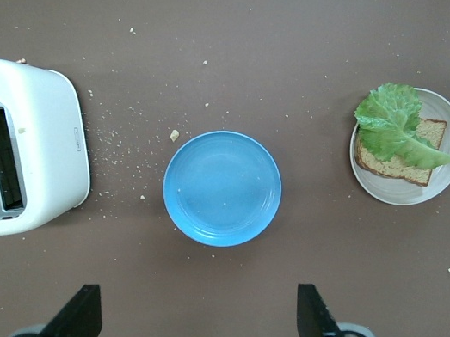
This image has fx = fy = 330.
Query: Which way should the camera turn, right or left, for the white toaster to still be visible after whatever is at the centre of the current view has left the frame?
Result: left
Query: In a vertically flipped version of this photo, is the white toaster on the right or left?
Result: left
